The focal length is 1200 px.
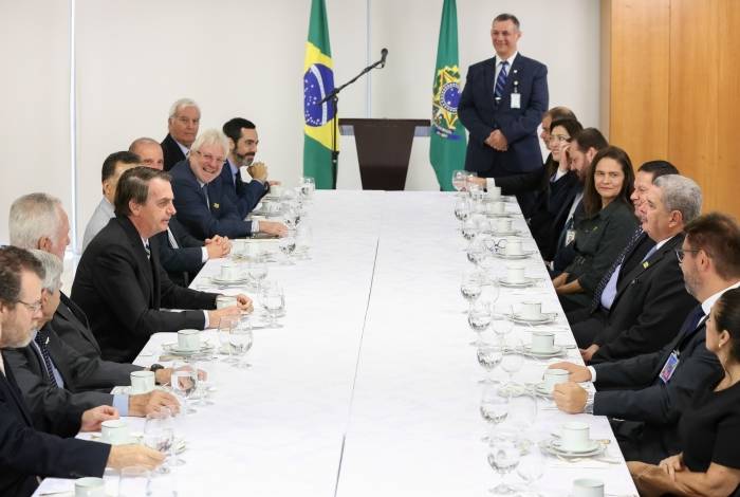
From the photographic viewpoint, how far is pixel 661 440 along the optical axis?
3.66 meters

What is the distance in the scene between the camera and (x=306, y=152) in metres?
10.4

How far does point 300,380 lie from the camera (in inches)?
138

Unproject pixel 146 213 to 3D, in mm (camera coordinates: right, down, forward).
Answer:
(-875, -139, 4711)

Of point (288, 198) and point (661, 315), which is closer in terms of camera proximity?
point (661, 315)

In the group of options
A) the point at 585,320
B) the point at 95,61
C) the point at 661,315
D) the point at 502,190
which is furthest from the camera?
the point at 95,61

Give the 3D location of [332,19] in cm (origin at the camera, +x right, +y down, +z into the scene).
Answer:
(-34, -206, 1082)

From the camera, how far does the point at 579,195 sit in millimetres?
6676

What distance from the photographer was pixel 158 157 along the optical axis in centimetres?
626

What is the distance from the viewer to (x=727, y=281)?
11.9 feet

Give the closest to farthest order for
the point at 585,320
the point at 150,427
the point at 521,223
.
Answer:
1. the point at 150,427
2. the point at 585,320
3. the point at 521,223

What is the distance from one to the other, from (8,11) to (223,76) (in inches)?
78.3

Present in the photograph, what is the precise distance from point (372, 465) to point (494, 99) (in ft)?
20.5

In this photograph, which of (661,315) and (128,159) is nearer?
(661,315)

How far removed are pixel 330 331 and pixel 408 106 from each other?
275 inches

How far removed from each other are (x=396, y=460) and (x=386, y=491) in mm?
193

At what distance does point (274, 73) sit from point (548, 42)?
247cm

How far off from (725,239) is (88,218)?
8006 millimetres

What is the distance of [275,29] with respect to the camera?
35.8 ft

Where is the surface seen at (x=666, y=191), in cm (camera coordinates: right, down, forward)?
(112, -21, 455)

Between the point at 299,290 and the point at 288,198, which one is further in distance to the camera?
the point at 288,198

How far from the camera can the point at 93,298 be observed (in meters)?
4.60

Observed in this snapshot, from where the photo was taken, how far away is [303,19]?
10.9 meters
